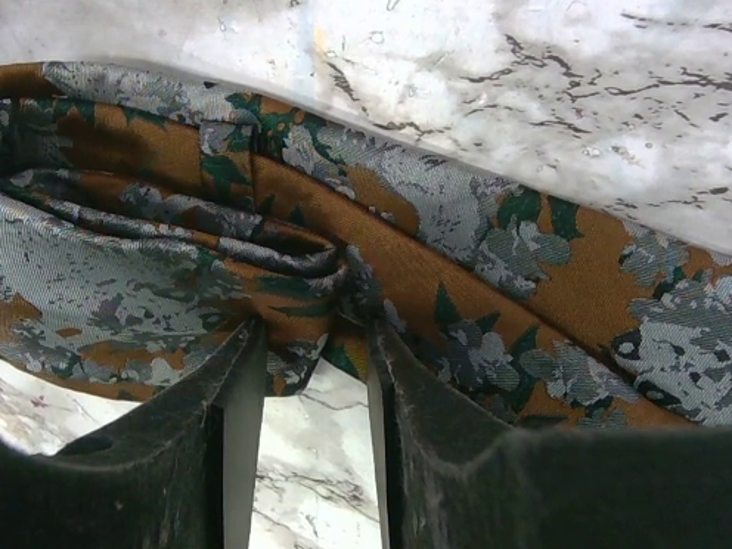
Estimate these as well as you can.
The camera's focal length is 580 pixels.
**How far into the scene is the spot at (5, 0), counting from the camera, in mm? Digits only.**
165

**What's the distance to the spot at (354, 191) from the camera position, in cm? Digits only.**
13.4

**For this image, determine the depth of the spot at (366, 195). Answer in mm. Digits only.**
133

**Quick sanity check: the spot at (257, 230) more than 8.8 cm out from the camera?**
yes

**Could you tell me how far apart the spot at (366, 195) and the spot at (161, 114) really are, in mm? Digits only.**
56

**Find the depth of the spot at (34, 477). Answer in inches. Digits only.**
1.6

